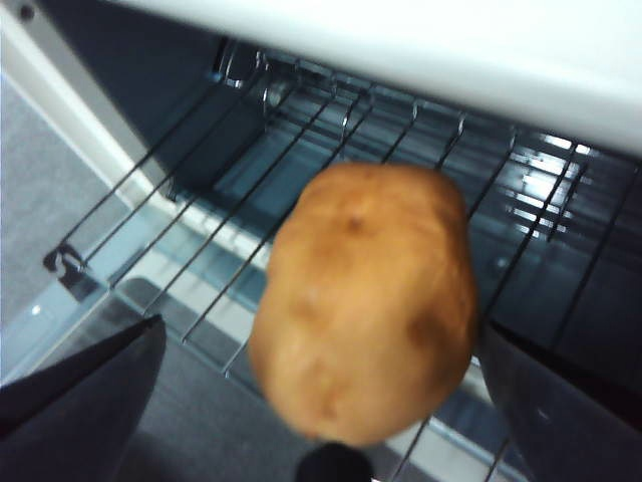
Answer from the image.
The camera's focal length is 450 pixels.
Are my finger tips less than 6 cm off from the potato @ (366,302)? yes
